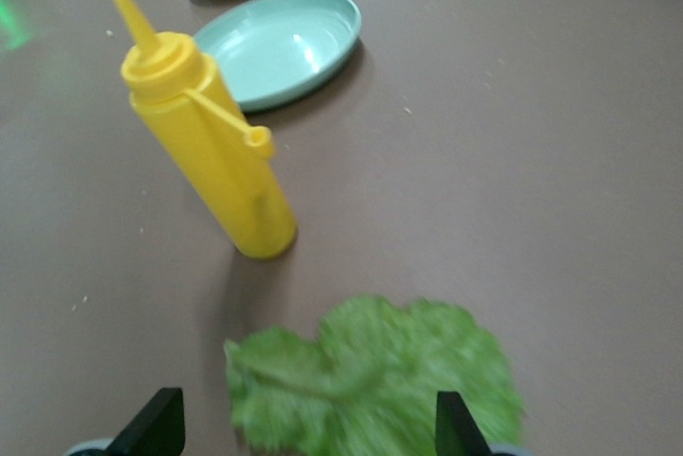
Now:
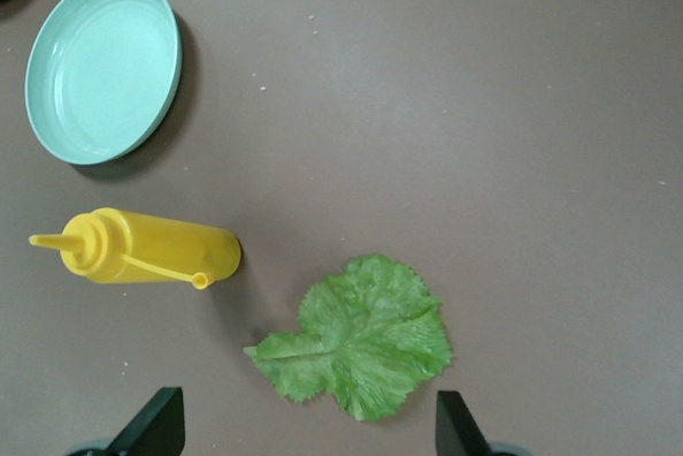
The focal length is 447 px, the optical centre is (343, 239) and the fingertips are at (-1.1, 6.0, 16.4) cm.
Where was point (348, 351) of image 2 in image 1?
[359, 408]
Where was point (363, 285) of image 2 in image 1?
[424, 332]
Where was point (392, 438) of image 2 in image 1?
out of view
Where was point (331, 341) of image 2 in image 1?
[347, 378]
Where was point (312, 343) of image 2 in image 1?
[317, 370]
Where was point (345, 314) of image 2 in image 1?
[381, 357]
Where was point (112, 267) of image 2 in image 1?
[167, 91]
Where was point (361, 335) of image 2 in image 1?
[387, 395]
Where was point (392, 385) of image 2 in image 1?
out of view
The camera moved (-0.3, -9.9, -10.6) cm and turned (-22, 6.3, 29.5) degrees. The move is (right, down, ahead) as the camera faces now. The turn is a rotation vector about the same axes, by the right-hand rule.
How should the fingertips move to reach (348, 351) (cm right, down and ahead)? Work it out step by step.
Same point in image 1: (359, 408)
Lens distortion: small
Without the rotation = (359, 408) rotated by (22, -6.3, -29.5) degrees = (346, 220)
Shift in y = 220 - 351 = -131 px
Pixels from centre = 220 - 239 = -19 px
Depth = (focal length * move down - pixels from centre * move ahead) / shift = (447 * (-9.9) - (-19) * (-10.6)) / (-131) = (-4425.3 - 201.4) / (-131) = -4626.7 / (-131) = 35.3 cm
Right of the camera = (x - centre x) * depth / focal length = (348 - 343) * 35.3 / 447 = 0.4 cm
Down from the camera = (y - centre y) * depth / focal length = (351 - 239) * 35.3 / 447 = 8.8 cm
Offset = (right, down, depth) - fingertips = (0.4, 8.8, 35.3) - (-1.1, 6.0, 16.4) = (1.5, 2.8, 18.9) cm
Between the fingers? no
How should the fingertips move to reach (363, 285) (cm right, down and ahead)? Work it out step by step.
Same point in image 1: (424, 332)
Lens distortion: small
Without the rotation = (424, 332) rotated by (22, -6.3, -29.5) degrees = (367, 126)
Shift in y = 126 - 285 = -159 px
Pixels from centre = 126 - 239 = -113 px
Depth = (focal length * move down - pixels from centre * move ahead) / shift = (447 * (-9.9) - (-113) * (-10.6)) / (-159) = (-4425.3 - 1197.8) / (-159) = -5623.1 / (-159) = 35.4 cm
Right of the camera = (x - centre x) * depth / focal length = (363 - 343) * 35.4 / 447 = 1.6 cm
Down from the camera = (y - centre y) * depth / focal length = (285 - 239) * 35.4 / 447 = 3.6 cm
Offset = (right, down, depth) - fingertips = (1.6, 3.6, 35.4) - (-1.1, 6.0, 16.4) = (2.7, -2.4, 19.0) cm
Between the fingers? no
